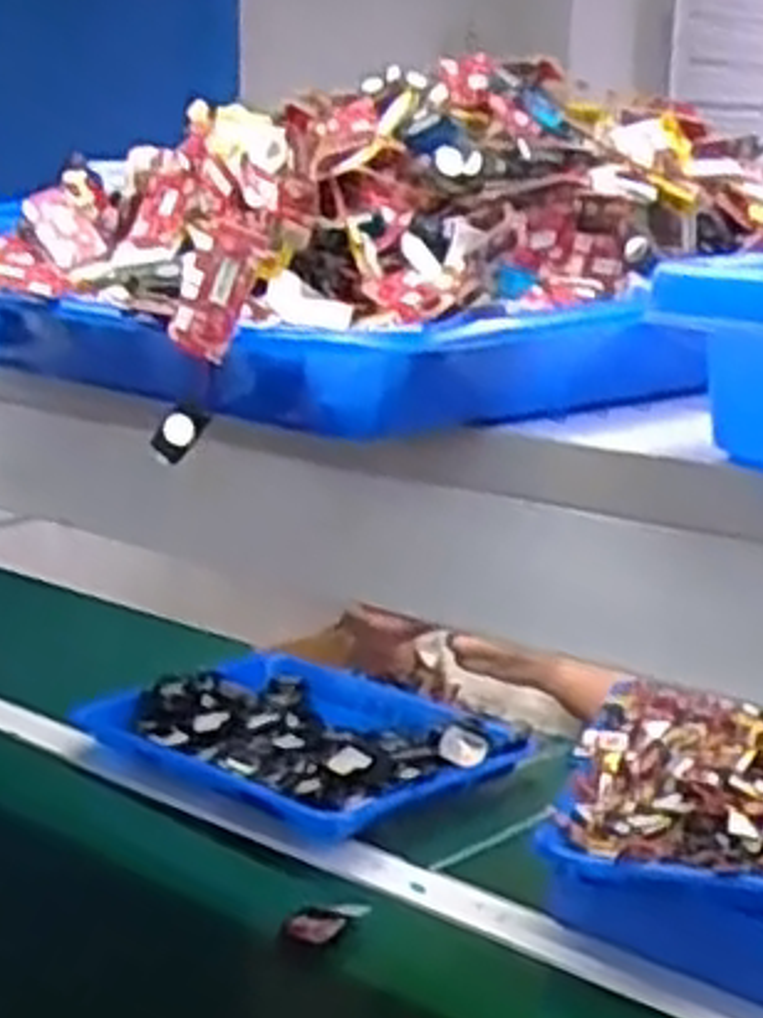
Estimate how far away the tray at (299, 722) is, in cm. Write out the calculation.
Edges: (73, 713), (530, 750)
Real size ~ 38.5 cm
Apparent size = sqrt((530 - 73)**2 + (750 - 713)**2) = 458 px
Focal length ~ 1490 px
Distance from the camera = focal length * real size / apparent size = 1490 * 38.5 / 458 = 125.3 cm
